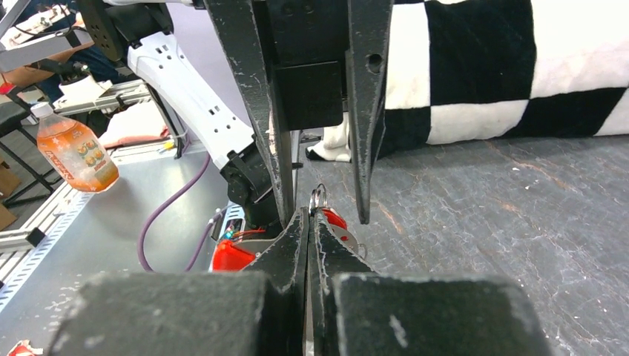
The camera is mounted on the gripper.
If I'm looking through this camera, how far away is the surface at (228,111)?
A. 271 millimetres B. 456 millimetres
B
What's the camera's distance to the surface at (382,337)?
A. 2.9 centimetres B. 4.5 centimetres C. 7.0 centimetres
A
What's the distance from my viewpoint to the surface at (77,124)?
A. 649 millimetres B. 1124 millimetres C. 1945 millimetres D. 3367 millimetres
A
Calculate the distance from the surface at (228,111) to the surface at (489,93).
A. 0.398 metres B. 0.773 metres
A
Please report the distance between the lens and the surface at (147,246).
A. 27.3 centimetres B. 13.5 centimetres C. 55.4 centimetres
C
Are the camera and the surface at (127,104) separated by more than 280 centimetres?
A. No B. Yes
A
